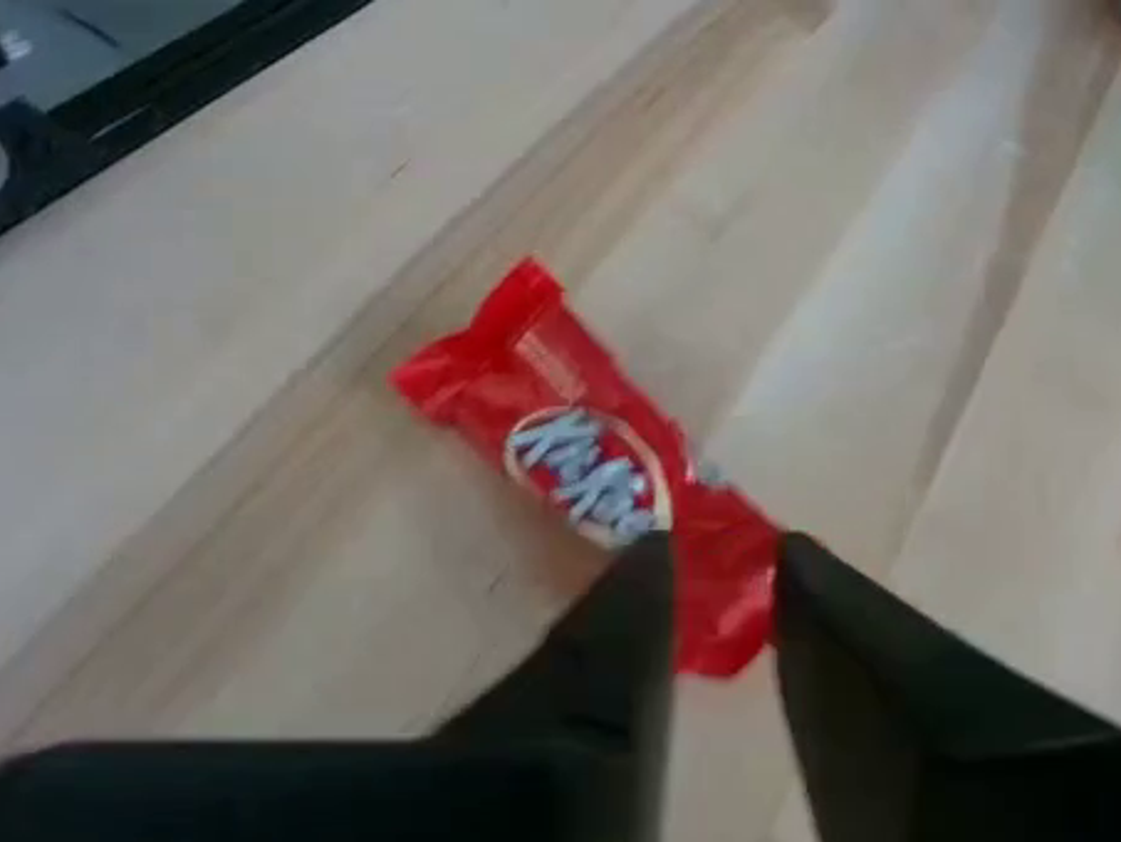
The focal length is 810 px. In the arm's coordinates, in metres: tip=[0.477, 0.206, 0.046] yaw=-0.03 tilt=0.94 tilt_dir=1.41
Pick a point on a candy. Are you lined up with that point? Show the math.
Candy: pixel (590, 486)
Spot straight below the gripper: (708, 628)
Error right in the picture ≈ -0.020 m
Error up in the picture ≈ 0.024 m
Picture right, in the arm's axes = (cos(yaw), sin(yaw)) = (cos(-0.03), sin(-0.03)) = (1.000, -0.030)
Picture up, in the arm's axes = (-sin(yaw), cos(yaw)) = (0.030, 1.000)
Move = error right * picture right + error up * picture up = -0.020 * (1.000, -0.030) + 0.024 * (0.030, 1.000) = (-0.019, 0.025) m
Goal = tip + move = (0.477, 0.206) + (-0.019, 0.025) = (0.458, 0.231) m
Length of the move = sqrt((-0.019)^2 + 0.025^2) = 0.031 m
Lined up (within 0.02 m)? 0.031 >= 0.02, so no
